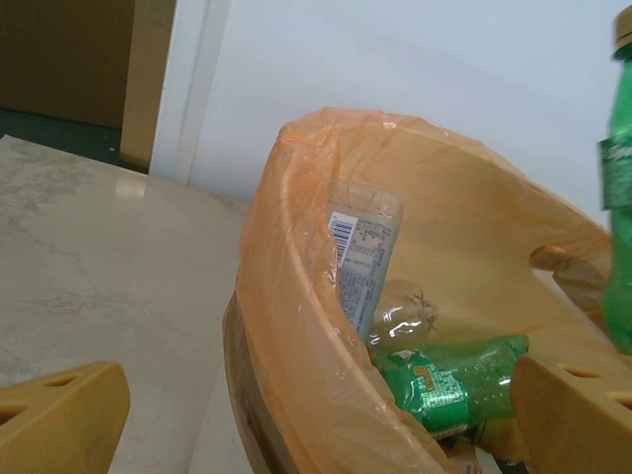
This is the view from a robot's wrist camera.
Q1. If the camera turned toward the green bottle at (452, 385) and badly overshot, from which edge of the view would the green bottle at (452, 385) leave, right or left?
A1. left

Q2. If you swept your gaze across the photo from one side edge to the other, which edge, left or right, should you start from to reach the orange bag at (477, 221) as early as possible?
A2. right

